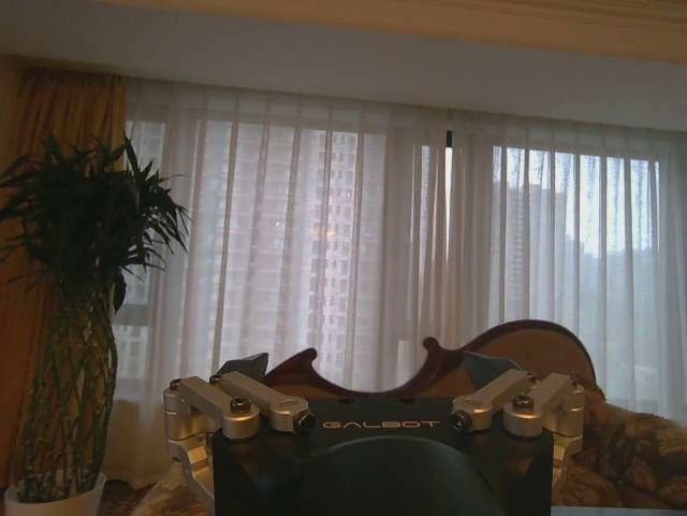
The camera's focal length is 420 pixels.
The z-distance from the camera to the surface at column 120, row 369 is 241 centimeters.
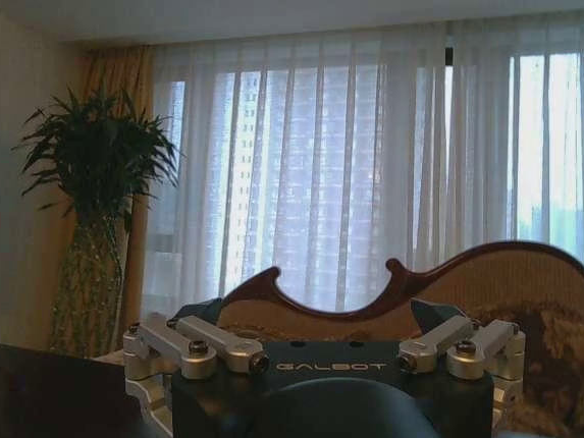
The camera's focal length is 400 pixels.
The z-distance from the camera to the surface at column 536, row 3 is 192 centimeters.
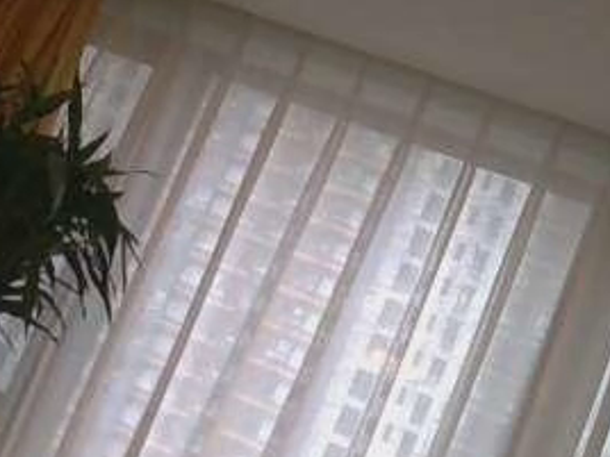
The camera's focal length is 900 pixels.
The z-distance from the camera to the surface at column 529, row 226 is 263 centimeters.
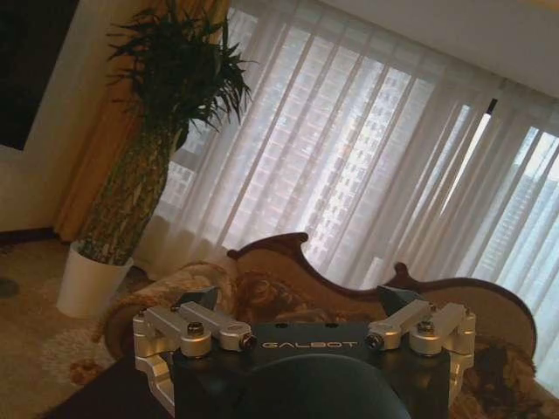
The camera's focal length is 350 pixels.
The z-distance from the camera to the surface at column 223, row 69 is 182 centimeters.
